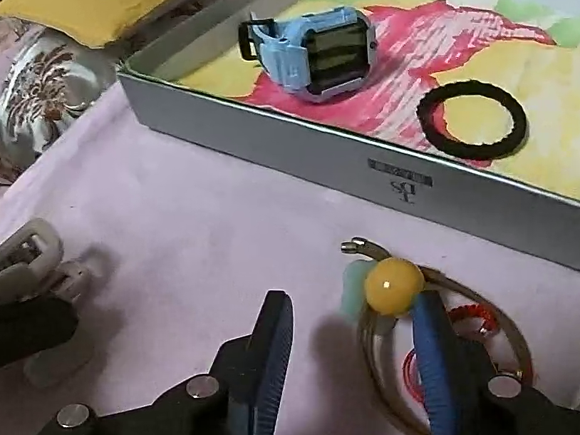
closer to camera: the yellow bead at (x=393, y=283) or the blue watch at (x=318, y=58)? The yellow bead.
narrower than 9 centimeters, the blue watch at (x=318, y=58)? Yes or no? Yes.
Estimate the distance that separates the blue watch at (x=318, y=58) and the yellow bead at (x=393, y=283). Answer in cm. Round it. 12 centimeters.
